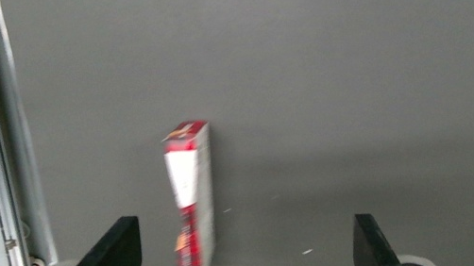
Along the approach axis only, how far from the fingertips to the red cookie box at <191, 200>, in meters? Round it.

Approx. 0.31 meters.

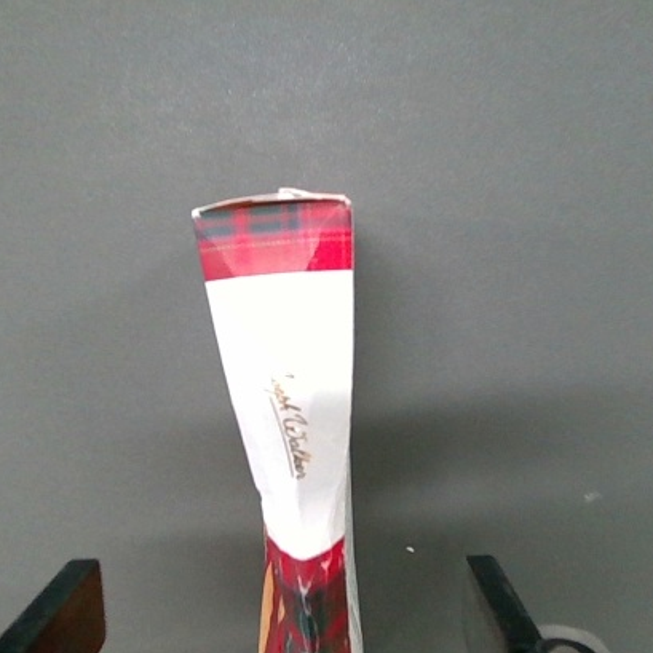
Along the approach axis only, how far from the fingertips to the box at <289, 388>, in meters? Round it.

Approx. 0.01 meters.

